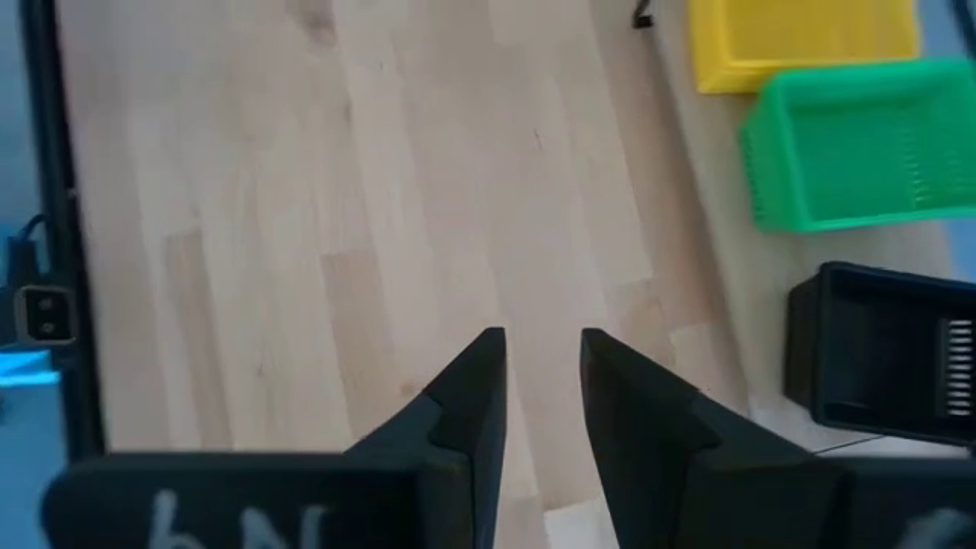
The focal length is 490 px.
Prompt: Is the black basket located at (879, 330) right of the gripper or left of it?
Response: right

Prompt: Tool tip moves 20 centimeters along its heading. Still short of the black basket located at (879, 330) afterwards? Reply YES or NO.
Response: YES

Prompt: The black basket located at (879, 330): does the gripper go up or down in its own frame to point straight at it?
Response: down

